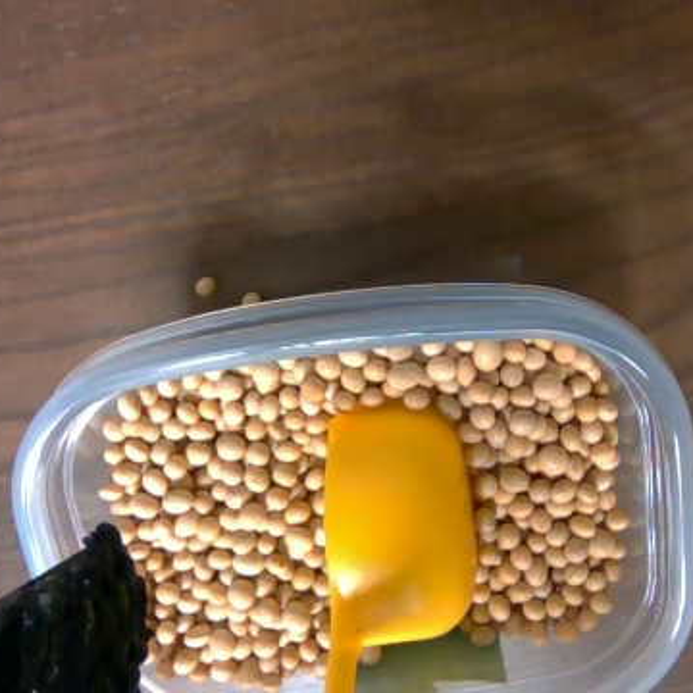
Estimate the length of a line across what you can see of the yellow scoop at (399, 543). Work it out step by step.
True span: about 6.1 cm
Endpoints: (398, 406), (401, 641)
Apparent span = sqrt((401 - 398)^2 + (641 - 406)^2) = 235 px
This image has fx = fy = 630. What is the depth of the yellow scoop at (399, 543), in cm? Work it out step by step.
Distance from the camera = focal length * true span / apparent span = 630 * 6.1 / 235 = 16.4 cm
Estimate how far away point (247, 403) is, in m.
0.16
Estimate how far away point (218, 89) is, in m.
0.19
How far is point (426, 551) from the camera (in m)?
0.16
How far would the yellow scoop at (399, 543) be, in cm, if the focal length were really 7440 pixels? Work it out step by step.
Distance from the camera = focal length * true span / apparent span = 7440 * 6.1 / 235 = 193.1 cm
